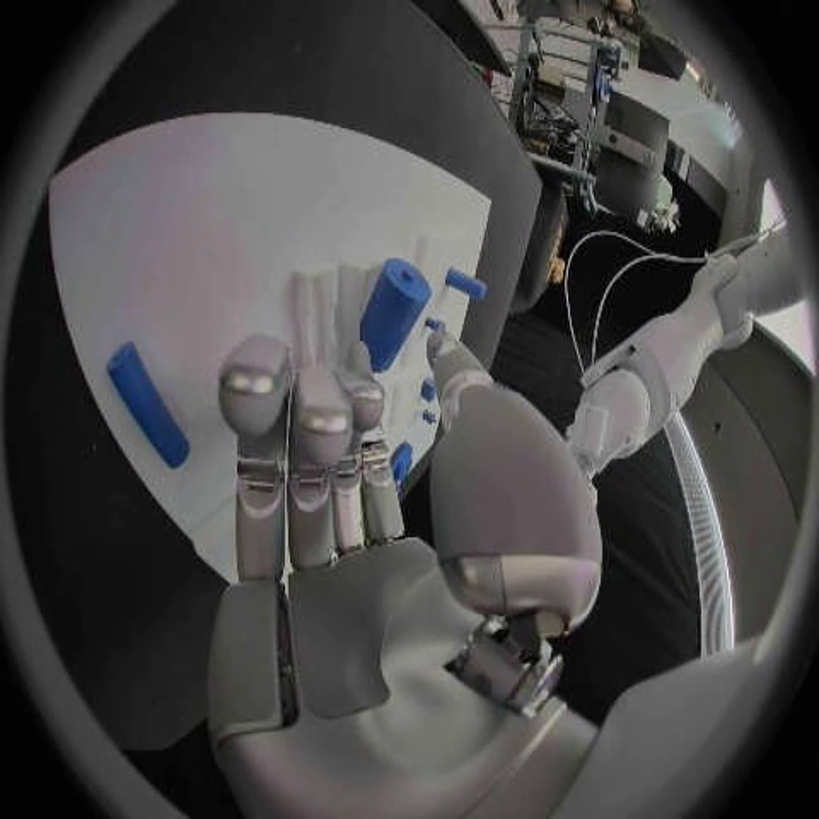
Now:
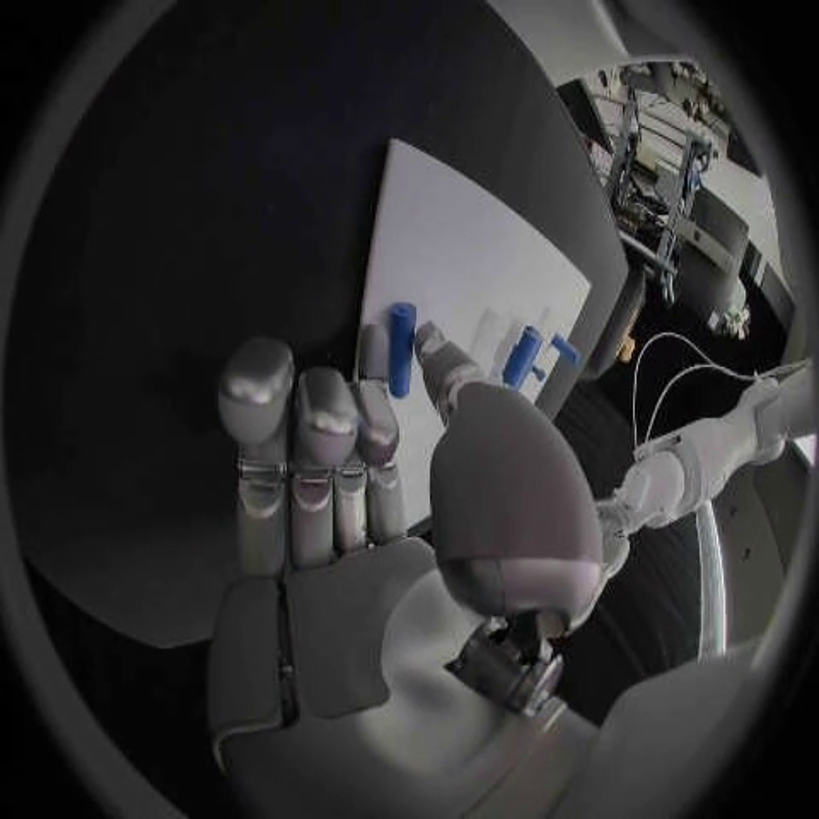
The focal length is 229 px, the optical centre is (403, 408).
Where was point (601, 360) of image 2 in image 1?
[532, 288]
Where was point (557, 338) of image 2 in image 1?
[453, 275]
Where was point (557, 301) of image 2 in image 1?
[436, 227]
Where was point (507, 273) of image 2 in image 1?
[315, 213]
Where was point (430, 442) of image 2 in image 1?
hidden
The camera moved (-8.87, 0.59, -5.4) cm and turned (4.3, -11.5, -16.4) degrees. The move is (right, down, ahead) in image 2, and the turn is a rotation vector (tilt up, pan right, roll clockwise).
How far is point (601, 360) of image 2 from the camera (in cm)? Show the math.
In image 1: (532, 288)
Lens distortion: too large to triangulate
Depth ~ 108.1 cm
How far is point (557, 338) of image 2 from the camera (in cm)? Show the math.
In image 1: (453, 275)
Lens distortion: too large to triangulate
Depth ~ 26.6 cm
